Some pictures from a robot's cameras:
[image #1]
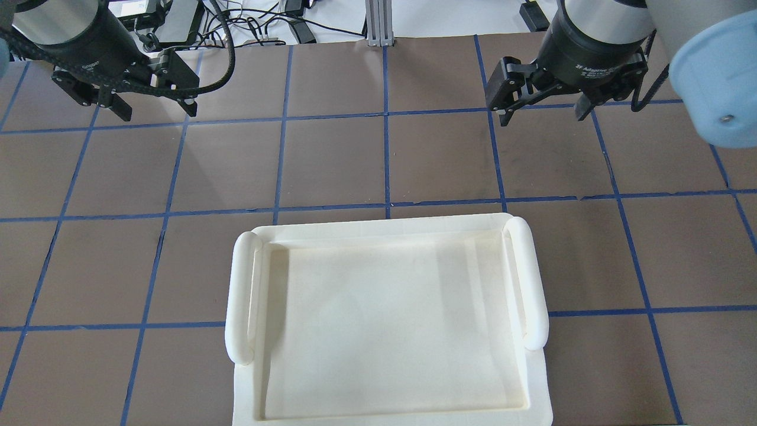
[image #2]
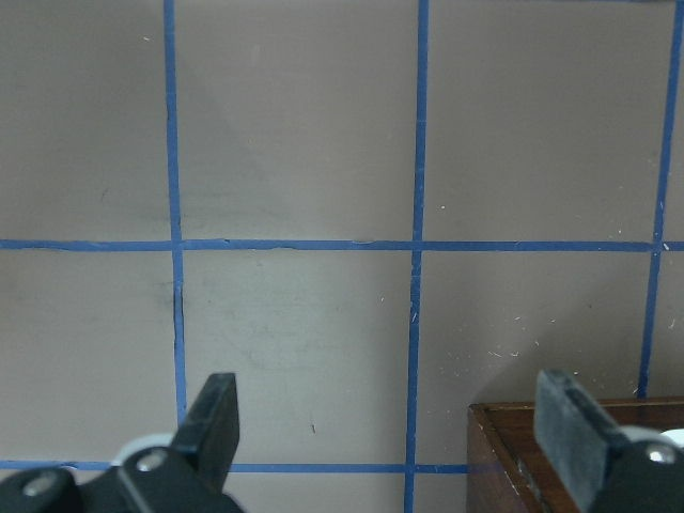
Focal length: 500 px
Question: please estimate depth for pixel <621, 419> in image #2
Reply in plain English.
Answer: The range from the camera to pixel <621, 419> in image #2 is 48.1 cm.

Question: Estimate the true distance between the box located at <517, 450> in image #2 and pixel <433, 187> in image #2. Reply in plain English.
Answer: A string stretched from the box located at <517, 450> in image #2 to pixel <433, 187> in image #2 would measure 25.0 cm.

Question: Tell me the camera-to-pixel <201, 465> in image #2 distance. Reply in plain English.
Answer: The distance between the lens and pixel <201, 465> in image #2 is 11.1 cm.

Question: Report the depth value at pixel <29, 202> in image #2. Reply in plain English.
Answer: The estimated depth of pixel <29, 202> in image #2 from the camera is 48.8 cm.

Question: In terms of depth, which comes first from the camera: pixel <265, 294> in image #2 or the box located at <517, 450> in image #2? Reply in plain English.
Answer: Comparing pixel <265, 294> in image #2 and the box located at <517, 450> in image #2, the smaller distance from the camera belongs to the box located at <517, 450> in image #2.

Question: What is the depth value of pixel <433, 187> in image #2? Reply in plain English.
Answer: Pixel <433, 187> in image #2 sits 48.9 cm from the camera.

